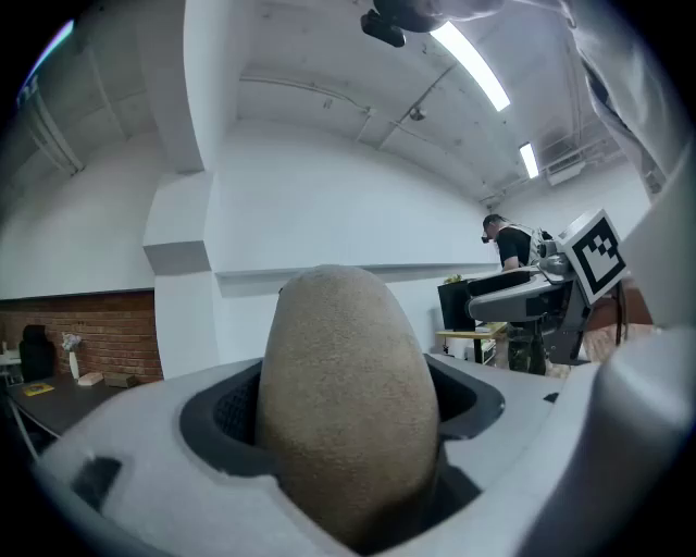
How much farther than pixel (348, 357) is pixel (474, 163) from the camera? By about 2.27 m.
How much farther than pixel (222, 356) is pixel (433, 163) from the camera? By about 1.61 m.
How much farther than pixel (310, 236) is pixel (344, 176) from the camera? By about 0.32 m.
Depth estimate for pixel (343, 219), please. It's 1.38 m away.
